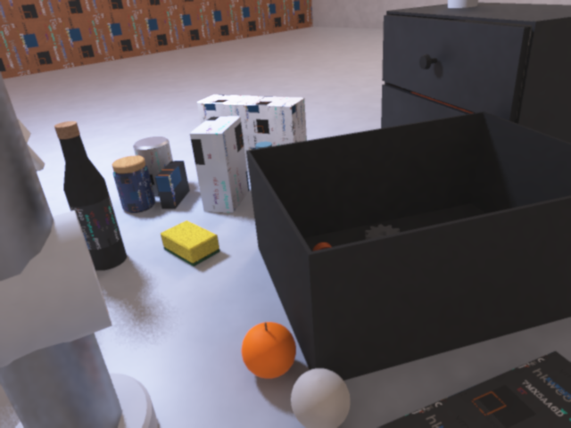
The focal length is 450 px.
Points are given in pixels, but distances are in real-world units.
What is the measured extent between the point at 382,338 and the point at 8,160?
373mm

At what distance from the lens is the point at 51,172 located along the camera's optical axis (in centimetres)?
113.1

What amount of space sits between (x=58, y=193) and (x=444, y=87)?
0.849m

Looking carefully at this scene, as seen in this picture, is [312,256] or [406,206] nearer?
[312,256]

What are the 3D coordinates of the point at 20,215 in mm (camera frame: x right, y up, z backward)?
(-177, -1, -299)

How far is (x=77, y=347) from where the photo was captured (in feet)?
1.165

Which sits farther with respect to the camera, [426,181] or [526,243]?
[426,181]

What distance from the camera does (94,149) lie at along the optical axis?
1.273 meters

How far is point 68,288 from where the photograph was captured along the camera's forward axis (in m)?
0.315

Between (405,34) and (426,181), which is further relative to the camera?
(405,34)

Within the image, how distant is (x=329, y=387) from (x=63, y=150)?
0.489 m

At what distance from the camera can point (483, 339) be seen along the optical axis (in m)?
0.515

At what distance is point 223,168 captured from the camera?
31.93 inches

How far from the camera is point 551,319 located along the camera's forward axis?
1.748ft

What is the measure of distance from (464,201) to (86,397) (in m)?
0.674

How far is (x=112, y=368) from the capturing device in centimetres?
52.4

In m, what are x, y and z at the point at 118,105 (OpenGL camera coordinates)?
(-0.654, 0.424, -1.742)
